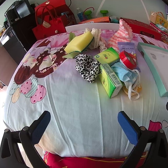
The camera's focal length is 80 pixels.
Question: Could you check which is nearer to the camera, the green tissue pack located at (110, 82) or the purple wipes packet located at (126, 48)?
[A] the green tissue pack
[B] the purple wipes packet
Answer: A

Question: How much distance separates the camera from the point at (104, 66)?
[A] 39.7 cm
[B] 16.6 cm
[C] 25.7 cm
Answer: B

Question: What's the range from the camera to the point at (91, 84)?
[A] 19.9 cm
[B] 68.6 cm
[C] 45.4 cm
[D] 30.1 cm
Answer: A

